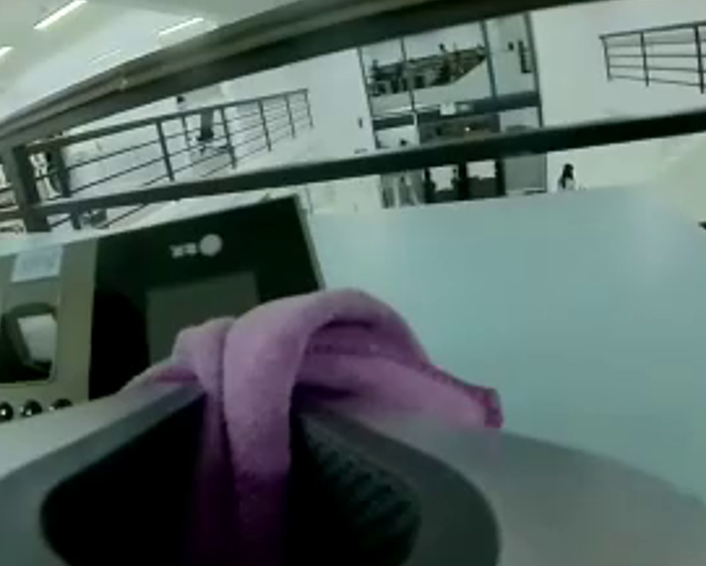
what is distance between the spot at (347,267) and the spot at (274,32)
Report lengths in centimeters. Digits only.

36.5

how far is the spot at (149,348) from the spot at (225,405) in real life
Report lengths in centimeters. Digits only.

5.3

Tell me which of the spot at (347,267) and the spot at (243,551) is more distant from the lens.

spot at (347,267)

Determine whether the spot at (194,525) is positioned at a distance of less than 20 cm from the camera.

Yes

The spot at (194,525) and the spot at (100,462): distance, in centimeters? Digits only.

5.0

What distance separates the spot at (274,32) from the camera, in centimeters? Digits only.

47.2

In terms of distance from the camera, does the spot at (149,348) exceed the spot at (225,405)?

Yes

depth from camera for the spot at (100,462)
Report lengths in centimeters. Digits only.

6.3

